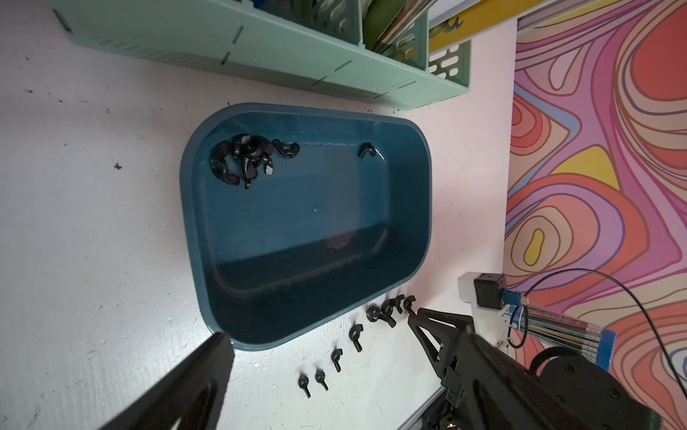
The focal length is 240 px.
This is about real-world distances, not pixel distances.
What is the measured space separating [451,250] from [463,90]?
0.905ft

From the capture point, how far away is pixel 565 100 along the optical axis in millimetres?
535

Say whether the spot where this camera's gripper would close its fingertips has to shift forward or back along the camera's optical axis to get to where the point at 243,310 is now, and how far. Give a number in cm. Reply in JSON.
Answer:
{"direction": "forward", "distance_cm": 11.1}

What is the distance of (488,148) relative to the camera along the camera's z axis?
0.501 meters

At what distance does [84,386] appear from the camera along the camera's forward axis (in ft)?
0.547

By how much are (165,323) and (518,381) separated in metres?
0.232

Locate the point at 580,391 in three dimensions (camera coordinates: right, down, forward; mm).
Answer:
(201, 144, 204)

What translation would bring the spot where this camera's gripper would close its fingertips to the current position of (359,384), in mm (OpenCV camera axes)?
(20, 175, 239)

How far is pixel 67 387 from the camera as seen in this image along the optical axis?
0.162m

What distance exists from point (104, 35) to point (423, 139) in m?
0.258

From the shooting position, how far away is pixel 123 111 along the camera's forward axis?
16.5 centimetres

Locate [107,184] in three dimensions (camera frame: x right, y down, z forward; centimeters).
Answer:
(-16.2, -1.7, 16.4)

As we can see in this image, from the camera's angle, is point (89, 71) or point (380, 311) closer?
point (89, 71)

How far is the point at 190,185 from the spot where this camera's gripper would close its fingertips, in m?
0.119

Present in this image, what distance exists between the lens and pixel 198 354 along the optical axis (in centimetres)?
8.0

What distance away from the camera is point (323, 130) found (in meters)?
0.234

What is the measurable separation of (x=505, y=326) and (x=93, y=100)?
432 millimetres

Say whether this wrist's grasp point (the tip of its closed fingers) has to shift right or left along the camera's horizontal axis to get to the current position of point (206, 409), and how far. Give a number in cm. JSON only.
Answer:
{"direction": "left", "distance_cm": 4.7}

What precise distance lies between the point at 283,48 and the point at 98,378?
0.253 m

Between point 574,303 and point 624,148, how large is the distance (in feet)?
1.080

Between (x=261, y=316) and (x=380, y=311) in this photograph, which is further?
(x=380, y=311)

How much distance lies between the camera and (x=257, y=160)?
0.696 feet

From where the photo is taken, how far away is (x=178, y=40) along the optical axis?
0.479 ft

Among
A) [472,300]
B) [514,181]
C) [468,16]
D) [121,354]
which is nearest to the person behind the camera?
[121,354]

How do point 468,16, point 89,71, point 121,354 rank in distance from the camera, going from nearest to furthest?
point 89,71, point 121,354, point 468,16

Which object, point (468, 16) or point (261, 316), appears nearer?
point (261, 316)

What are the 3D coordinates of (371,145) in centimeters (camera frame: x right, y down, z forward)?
(3.3, -7.5, 29.2)
